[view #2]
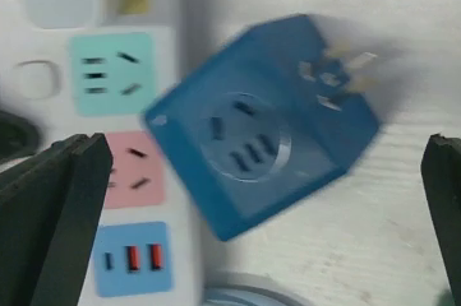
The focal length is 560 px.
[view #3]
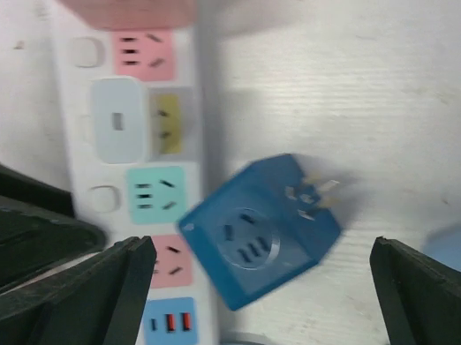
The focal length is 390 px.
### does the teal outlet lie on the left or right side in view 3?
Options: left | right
left

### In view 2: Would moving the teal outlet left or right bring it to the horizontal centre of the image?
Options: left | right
right

